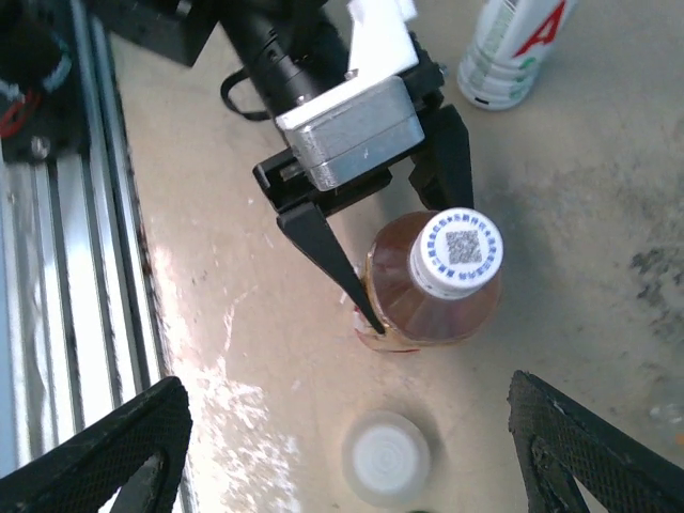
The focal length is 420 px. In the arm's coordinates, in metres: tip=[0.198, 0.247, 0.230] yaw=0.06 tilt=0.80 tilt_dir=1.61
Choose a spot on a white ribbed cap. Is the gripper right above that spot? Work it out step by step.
White ribbed cap: pixel (456, 251)
Where the gripper would land: (342, 392)
Offset right in the picture ≈ 0.039 m
Offset up in the picture ≈ 0.048 m
Picture right, in the arm's axes = (cos(yaw), sin(yaw)) = (cos(0.06), sin(0.06)) = (0.998, 0.060)
Picture up, in the arm's axes = (-sin(yaw), cos(yaw)) = (-0.060, 0.998)
Move = offset right × picture right + offset up × picture up = 0.039 × (0.998, 0.060) + 0.048 × (-0.060, 0.998) = (0.036, 0.050) m
Target = tip + move = (0.198, 0.247) + (0.036, 0.050) = (0.234, 0.297) m
Distance to move = √(0.036² + 0.050²) = 0.062 m
Lined up (within 0.02 m)? 0.062 ≥ 0.02, so no
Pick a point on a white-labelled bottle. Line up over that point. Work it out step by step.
White-labelled bottle: pixel (516, 31)
Where the gripper would land: (342, 392)
Offset right in the picture ≈ 0.124 m
Offset up in the picture ≈ 0.245 m
Picture right, in the arm's axes = (cos(yaw), sin(yaw)) = (cos(0.06), sin(0.06)) = (0.998, 0.060)
Picture up, in the arm's axes = (-sin(yaw), cos(yaw)) = (-0.060, 0.998)
Move = offset right × picture right + offset up × picture up = 0.124 × (0.998, 0.060) + 0.245 × (-0.060, 0.998) = (0.109, 0.252) m
Target = tip + move = (0.198, 0.247) + (0.109, 0.252) = (0.307, 0.499) m
Distance to move = √(0.109² + 0.252²) = 0.275 m
Lined up already (within 0.02 m)? 0.275 ≥ 0.02, so no
